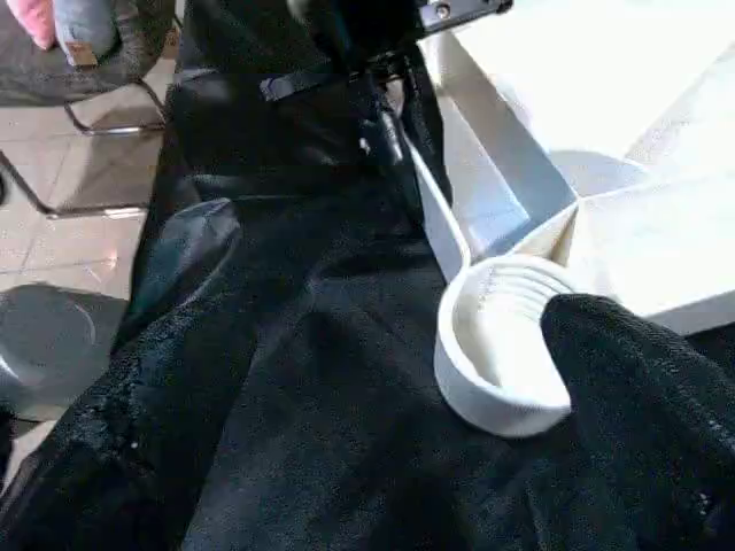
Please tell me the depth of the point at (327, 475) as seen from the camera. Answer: 17.4 cm
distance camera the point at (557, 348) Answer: 9.7 cm
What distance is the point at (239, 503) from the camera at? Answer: 17.0 cm
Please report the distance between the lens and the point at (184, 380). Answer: 7.1 cm
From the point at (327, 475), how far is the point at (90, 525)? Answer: 13.2 cm
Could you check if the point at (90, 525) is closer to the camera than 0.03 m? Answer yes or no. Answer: no
